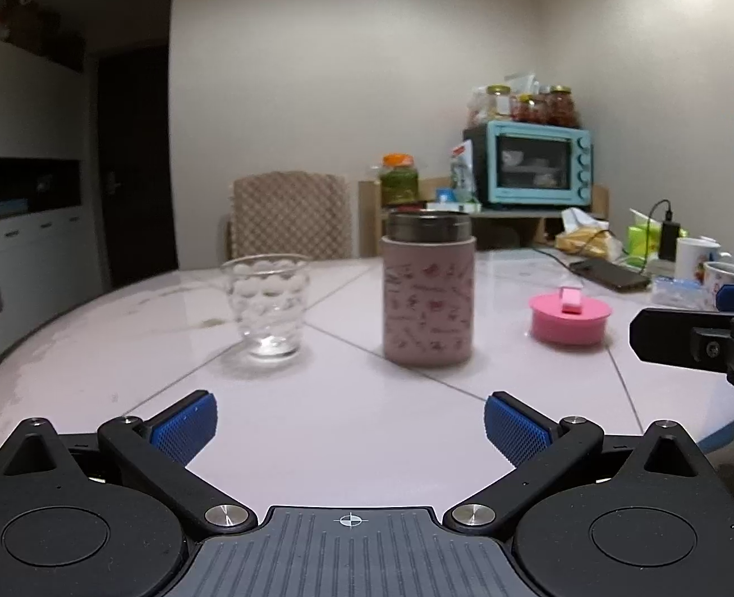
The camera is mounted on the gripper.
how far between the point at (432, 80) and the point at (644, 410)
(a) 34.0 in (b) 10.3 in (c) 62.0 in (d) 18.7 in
(c)
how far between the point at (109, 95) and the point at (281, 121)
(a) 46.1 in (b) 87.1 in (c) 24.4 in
(b)
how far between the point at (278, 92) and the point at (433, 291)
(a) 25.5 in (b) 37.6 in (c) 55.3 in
(c)
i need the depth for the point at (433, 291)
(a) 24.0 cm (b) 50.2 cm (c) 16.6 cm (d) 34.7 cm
(d)
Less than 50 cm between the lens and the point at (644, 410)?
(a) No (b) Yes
(b)
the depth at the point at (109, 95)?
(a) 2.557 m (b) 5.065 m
(a)
